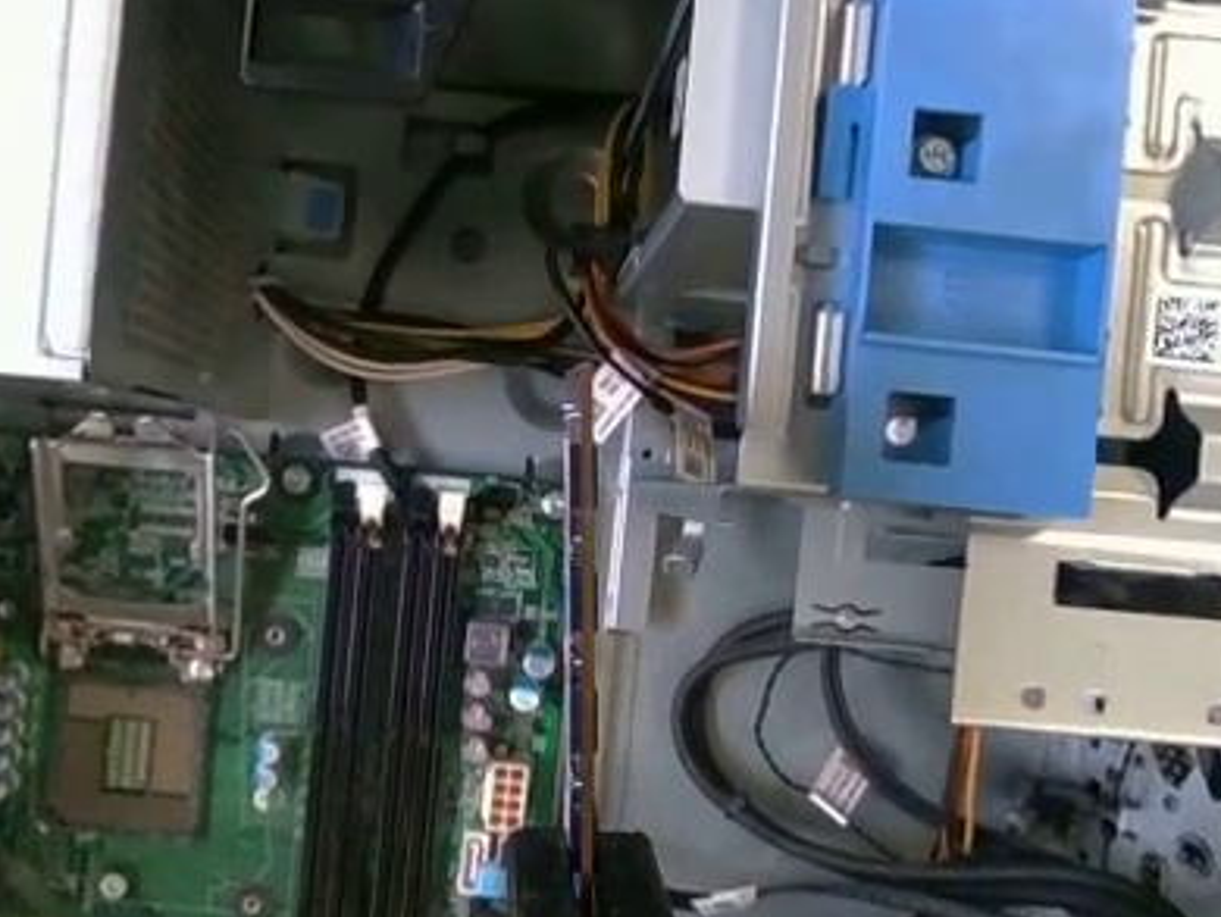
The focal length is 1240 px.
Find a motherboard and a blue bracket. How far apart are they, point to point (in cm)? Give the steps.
Motherboard: pixel (39, 815), depth ~ 34.2 cm
Blue bracket: pixel (972, 151), depth ~ 19.1 cm
Difference in the image plane ~ 24.7 cm
Depth difference = 34.2 - 19.1 = 15.1 cm
Straight-line distance = sqrt(difference in the image plane**2 + depth difference**2) = sqrt(24.7**2 + 15.1**2) = 28.9 cm
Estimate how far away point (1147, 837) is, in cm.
31.6
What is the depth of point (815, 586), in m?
0.30
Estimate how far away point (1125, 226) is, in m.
0.20
